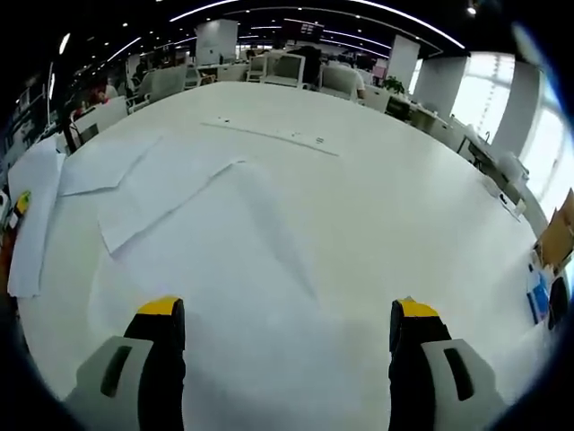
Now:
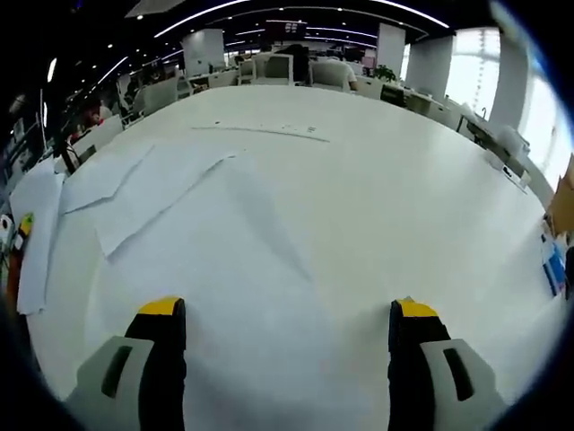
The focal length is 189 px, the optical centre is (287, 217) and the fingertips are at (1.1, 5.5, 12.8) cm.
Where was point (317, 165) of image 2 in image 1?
[325, 179]
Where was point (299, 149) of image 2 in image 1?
[307, 159]
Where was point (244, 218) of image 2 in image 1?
[253, 227]
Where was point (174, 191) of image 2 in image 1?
[182, 191]
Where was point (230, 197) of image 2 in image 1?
[238, 203]
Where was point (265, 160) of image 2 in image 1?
[275, 169]
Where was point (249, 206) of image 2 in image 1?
[258, 215]
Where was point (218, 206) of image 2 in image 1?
[227, 212]
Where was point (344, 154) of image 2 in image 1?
[351, 170]
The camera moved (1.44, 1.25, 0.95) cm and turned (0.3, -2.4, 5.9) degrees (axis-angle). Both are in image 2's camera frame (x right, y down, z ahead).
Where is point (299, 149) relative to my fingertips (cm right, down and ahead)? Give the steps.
Match in image 1: (307, 159)
Lens distortion: small
Without the rotation = (307, 159) rotated by (-0.3, 2.4, -5.9) degrees = (309, 158)
Parallax in x = 309 − 299 = 10 px
Pixels from centre = 309 − 287 = 22 px
Depth = (focal length × move right − pixels from centre × move ahead) ÷ parallax = (189 × 1.44 − 22 × 0.95) ÷ 10 = (272.16 − 20.9) ÷ 10 = 251.26 ÷ 10 = 25.1 cm
Right of the camera ≈ 1.6 cm
Down from the camera ≈ -9.5 cm
From the fingertips = (right, down, depth) − fingertips = (1.6, -9.5, 25.1) − (1.1, 5.5, 12.8) = (0.5, -15.0, 12.3) cm
Between the fingers? no
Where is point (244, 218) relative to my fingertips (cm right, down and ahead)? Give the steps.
Match in image 1: (253, 227)
Lens distortion: small
Without the rotation = (253, 227) rotated by (-0.3, 2.4, -5.9) degrees = (262, 231)
Parallax in x = 262 − 244 = 18 px
Pixels from centre = 262 − 287 = -25 px
Depth = (focal length × move right − pixels from centre × move ahead) ÷ parallax = (189 × 1.44 − (-25) × 0.95) ÷ 18 = (272.16 − (-23.75)) ÷ 18 = 295.91 ÷ 18 = 16.4 cm
Right of the camera = (x − centre x) × depth ÷ focal length = (244 − 287) × 16.4 ÷ 189 = -3.7 cm
Down from the camera = (y − centre y) × depth ÷ focal length = (218 − 217) × 16.4 ÷ 189 = 0.1 cm
From the fingertips = (right, down, depth) − fingertips = (-3.7, 0.1, 16.4) − (1.1, 5.5, 12.8) = (-4.8, -5.4, 3.6) cm
Between the fingers? no
